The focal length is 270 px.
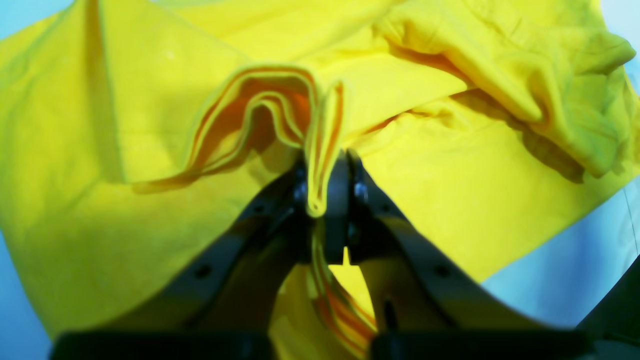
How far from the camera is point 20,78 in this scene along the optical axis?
0.424 ft

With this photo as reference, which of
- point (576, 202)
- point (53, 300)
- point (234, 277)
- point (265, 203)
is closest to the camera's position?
point (234, 277)

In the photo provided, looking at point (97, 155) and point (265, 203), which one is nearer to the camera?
point (265, 203)

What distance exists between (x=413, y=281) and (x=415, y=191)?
0.119 meters

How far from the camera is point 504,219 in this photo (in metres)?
0.200

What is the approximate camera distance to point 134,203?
137 millimetres

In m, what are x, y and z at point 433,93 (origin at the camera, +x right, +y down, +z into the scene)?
(0.069, -0.056, 0.172)

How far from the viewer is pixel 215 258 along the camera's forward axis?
0.067 meters

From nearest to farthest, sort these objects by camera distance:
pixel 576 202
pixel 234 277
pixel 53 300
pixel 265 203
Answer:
pixel 234 277, pixel 265 203, pixel 53 300, pixel 576 202

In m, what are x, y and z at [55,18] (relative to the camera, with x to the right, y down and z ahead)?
(-0.136, -0.083, 0.133)

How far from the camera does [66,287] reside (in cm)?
12.7

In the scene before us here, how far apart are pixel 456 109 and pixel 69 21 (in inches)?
8.90

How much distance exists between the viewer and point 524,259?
0.693ft

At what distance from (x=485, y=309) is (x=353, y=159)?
0.215 ft

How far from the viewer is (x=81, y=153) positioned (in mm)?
134

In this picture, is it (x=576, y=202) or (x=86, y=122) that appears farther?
(x=576, y=202)

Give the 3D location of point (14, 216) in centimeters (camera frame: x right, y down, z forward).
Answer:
(-14.4, 1.6, 12.3)

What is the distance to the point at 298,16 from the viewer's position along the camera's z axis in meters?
0.170

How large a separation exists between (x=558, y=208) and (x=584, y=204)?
0.024 m

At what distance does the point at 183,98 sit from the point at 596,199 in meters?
0.313

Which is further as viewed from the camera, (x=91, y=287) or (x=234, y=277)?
(x=91, y=287)

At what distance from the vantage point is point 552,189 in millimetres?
215

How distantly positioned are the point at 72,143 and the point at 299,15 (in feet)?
0.473
